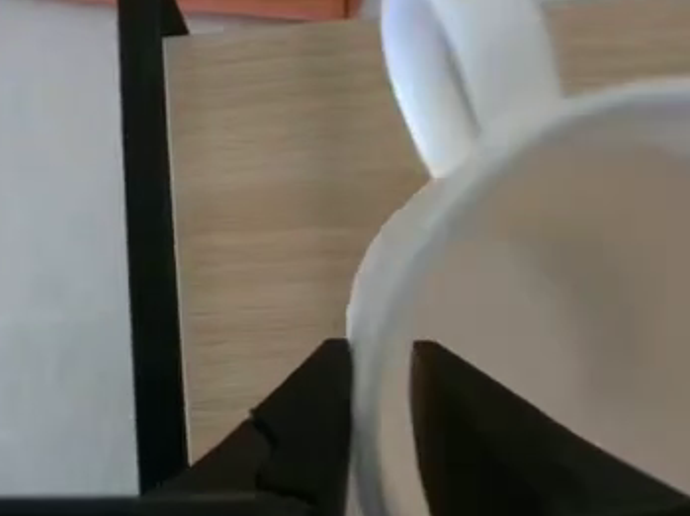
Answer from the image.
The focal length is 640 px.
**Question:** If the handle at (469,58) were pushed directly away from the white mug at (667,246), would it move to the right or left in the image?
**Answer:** Left

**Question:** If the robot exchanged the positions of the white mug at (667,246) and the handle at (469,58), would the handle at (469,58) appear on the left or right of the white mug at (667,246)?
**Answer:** Right

